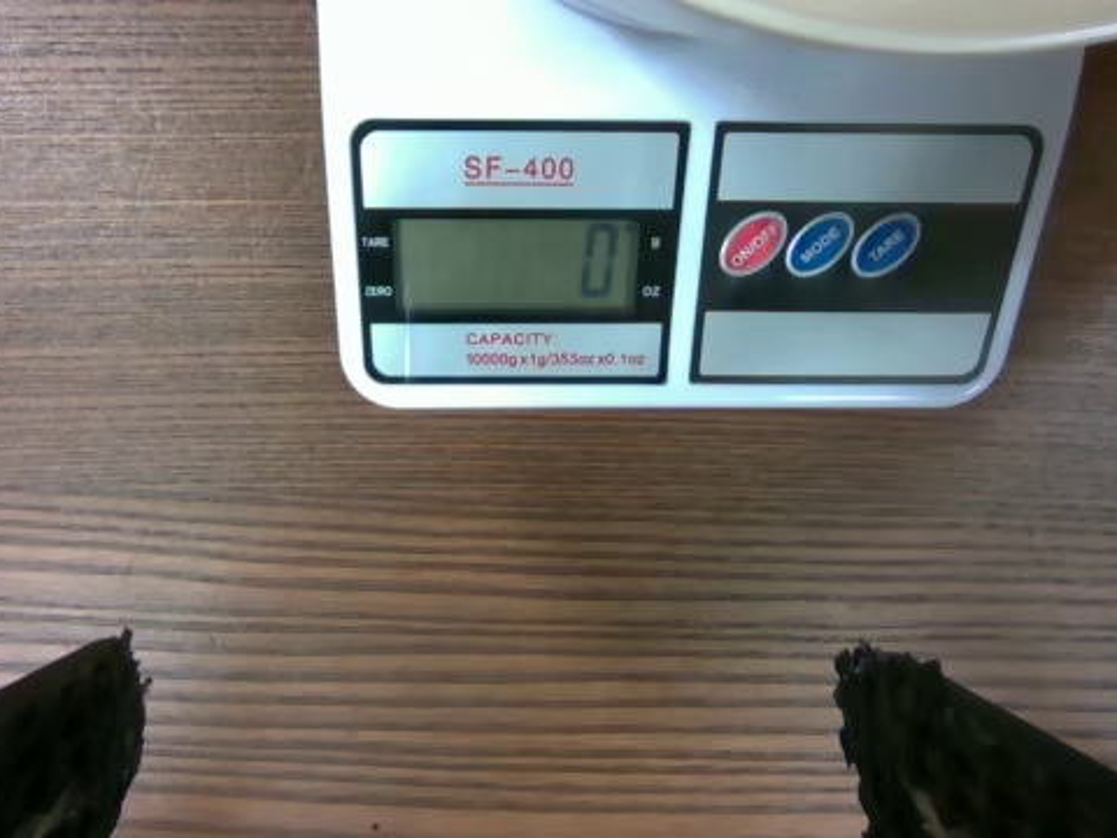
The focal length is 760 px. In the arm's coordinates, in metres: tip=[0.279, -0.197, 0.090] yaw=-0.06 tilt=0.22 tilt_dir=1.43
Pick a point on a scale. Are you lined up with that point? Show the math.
Scale: at (664, 219)
Spot straight below the gripper: (498, 460)
Gap right in the picture ≈ 0.035 m
Gap up in the picture ≈ 0.059 m
Picture right, in the arm's axes = (cos(yaw), sin(yaw)) = (cos(-0.06), sin(-0.06)) = (0.998, -0.060)
Picture up, in the arm's axes = (-sin(yaw), cos(yaw)) = (0.060, 0.998)
Move = gap right × picture right + gap up × picture up = 0.035 × (0.998, -0.060) + 0.059 × (0.060, 0.998) = (0.038, 0.057) m
Goal = tip + move = (0.279, -0.197) + (0.038, 0.057) = (0.317, -0.140) m
Distance to move = √(0.038² + 0.057²) = 0.069 m
Lined up (within 0.02 m)? 0.069 ≥ 0.02, so no
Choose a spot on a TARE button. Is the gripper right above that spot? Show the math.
TARE button: at (887, 245)
Spot straight below the gripper: (498, 460)
Gap right in the picture ≈ 0.083 m
Gap up in the picture ≈ 0.054 m
Picture right, in the arm's axes = (cos(yaw), sin(yaw)) = (cos(-0.06), sin(-0.06)) = (0.998, -0.060)
Picture up, in the arm's axes = (-sin(yaw), cos(yaw)) = (0.060, 0.998)
Move = gap right × picture right + gap up × picture up = 0.083 × (0.998, -0.060) + 0.054 × (0.060, 0.998) = (0.086, 0.049) m
Goal = tip + move = (0.279, -0.197) + (0.086, 0.049) = (0.365, -0.148) m
Distance to move = √(0.086² + 0.049²) = 0.099 m
Lined up (within 0.02 m)? 0.099 ≥ 0.02, so no
